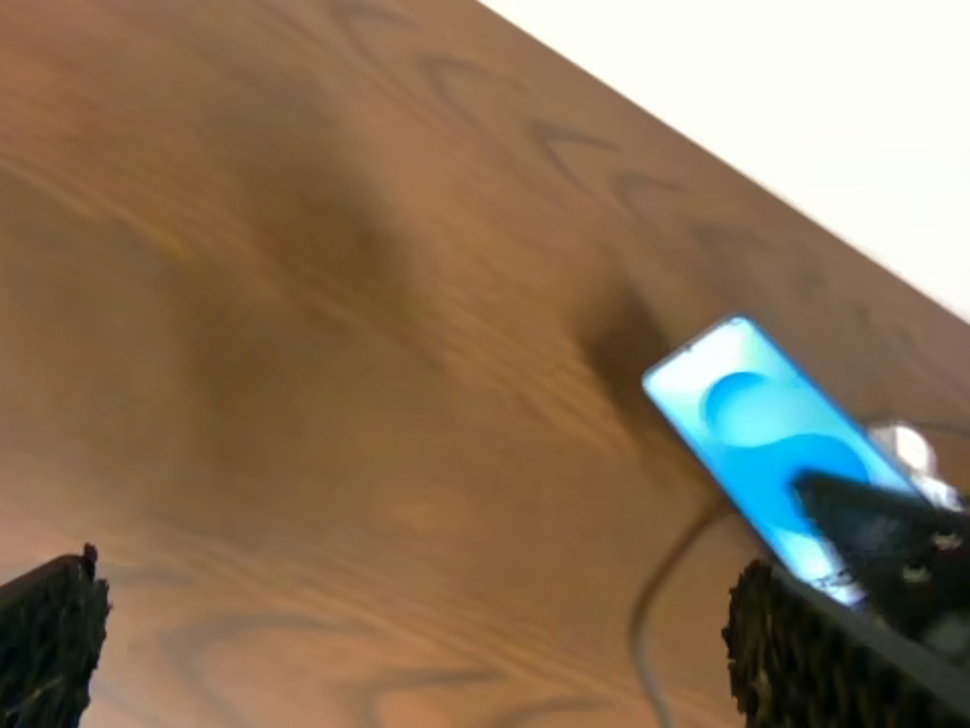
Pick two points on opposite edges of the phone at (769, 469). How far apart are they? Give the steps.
Real size ~ 7.3 cm
Edge pixels: (735, 504), (834, 405)
Size in the image = sqrt((834 - 735)**2 + (504 - 405)**2) = 140 px
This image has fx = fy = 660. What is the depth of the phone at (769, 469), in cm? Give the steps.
Distance = focal length * real size / size in the image = 660 * 7.3 / 140 = 34.4 cm
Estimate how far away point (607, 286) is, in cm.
56.2
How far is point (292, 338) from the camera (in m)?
0.433
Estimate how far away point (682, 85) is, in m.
0.613
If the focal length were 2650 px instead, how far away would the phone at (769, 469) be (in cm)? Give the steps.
Distance = focal length * real size / size in the image = 2650 * 7.3 / 140 = 138.2 cm
